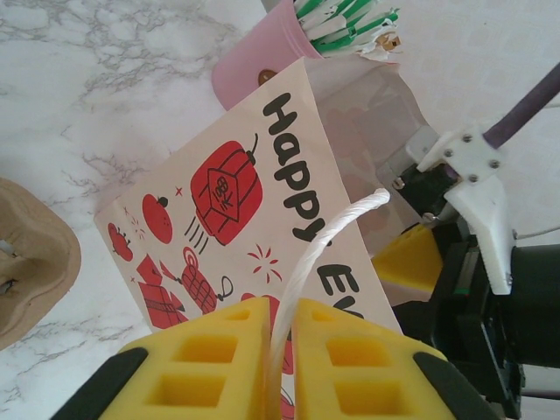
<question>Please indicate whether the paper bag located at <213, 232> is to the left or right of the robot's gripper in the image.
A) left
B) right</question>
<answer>A)</answer>
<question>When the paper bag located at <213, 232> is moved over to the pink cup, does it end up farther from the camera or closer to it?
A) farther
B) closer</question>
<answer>A)</answer>
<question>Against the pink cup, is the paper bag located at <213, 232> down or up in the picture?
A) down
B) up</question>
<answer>A)</answer>
